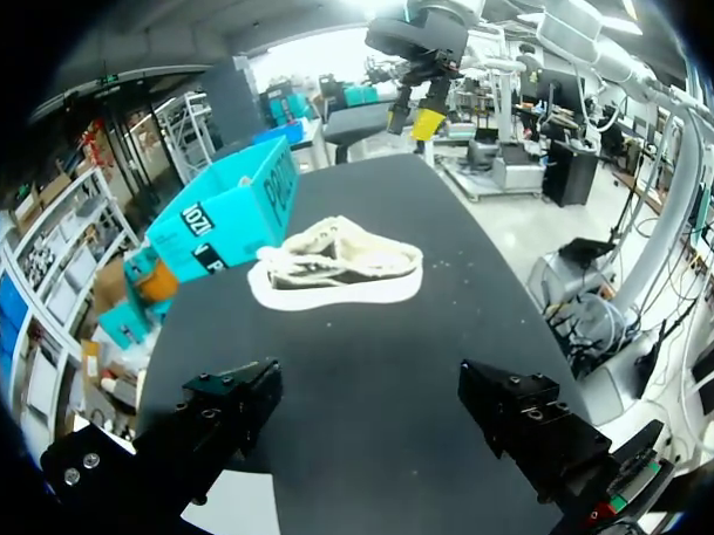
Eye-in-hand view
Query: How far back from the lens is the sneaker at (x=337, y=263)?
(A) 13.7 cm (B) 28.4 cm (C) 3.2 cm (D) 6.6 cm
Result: (B) 28.4 cm
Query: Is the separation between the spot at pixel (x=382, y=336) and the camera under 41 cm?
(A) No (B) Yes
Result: (B) Yes
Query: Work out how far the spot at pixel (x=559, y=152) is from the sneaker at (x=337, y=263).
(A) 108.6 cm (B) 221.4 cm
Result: (B) 221.4 cm
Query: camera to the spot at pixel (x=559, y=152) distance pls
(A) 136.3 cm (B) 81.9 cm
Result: (A) 136.3 cm
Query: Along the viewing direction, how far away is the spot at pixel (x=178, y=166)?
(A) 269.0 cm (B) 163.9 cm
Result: (A) 269.0 cm
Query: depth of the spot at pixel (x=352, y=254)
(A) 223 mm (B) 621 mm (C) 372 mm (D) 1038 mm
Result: (C) 372 mm
